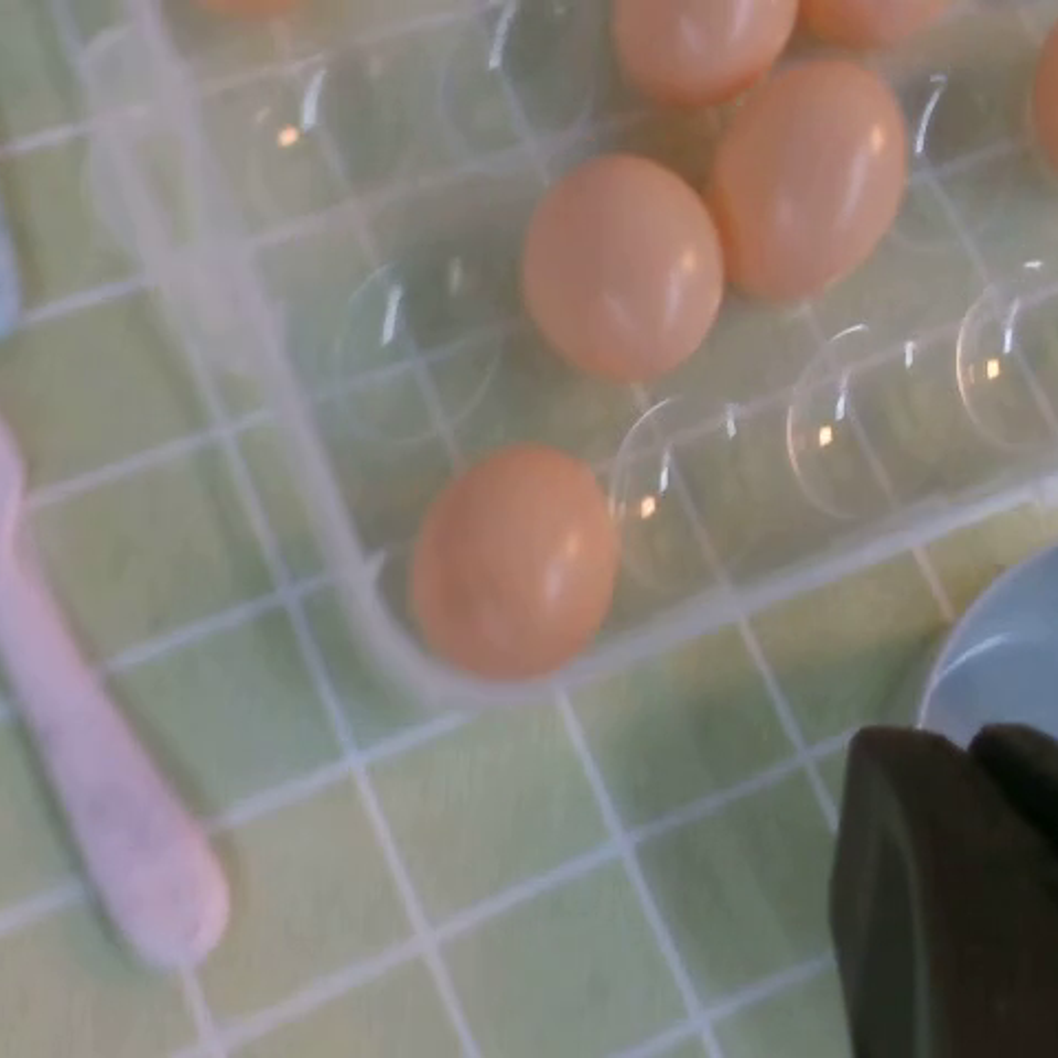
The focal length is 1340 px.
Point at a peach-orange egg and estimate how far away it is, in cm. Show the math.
Location: (810, 164)
Opposite edges: (802, 66), (812, 293)
Span in the image = sqrt((812 - 802)^2 + (293 - 66)^2) = 227 px
True span ≈ 5.0 cm
Distance = focal length * true span / span in the image = 1340 * 5.0 / 227 = 29.5 cm
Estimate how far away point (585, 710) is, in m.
0.305
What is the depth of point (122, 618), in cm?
29.9
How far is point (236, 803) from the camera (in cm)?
29.3
